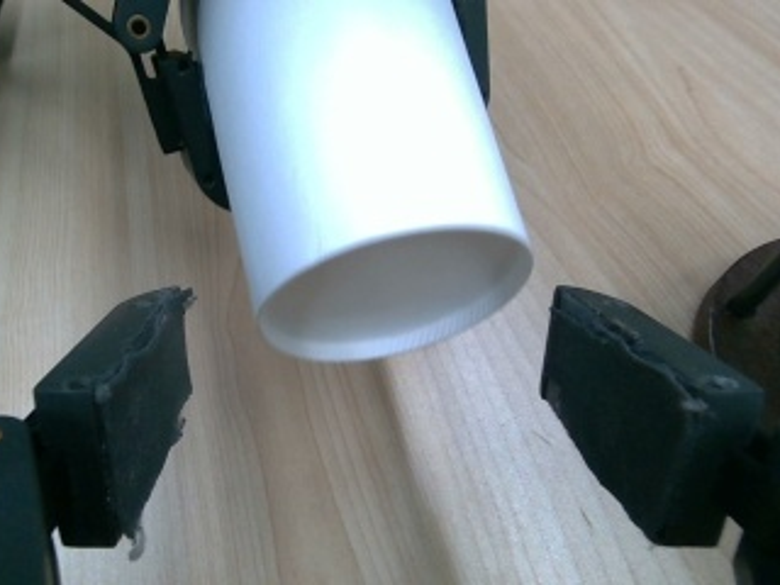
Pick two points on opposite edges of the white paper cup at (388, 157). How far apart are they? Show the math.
Actual span ≈ 5.2 cm
Endpoints: (231, 191), (493, 135)
Span in the image = √((493 − 231)² + (191 − 135)²) = 268 px
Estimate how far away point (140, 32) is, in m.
0.12
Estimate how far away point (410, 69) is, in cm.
9.7
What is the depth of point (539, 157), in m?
0.23
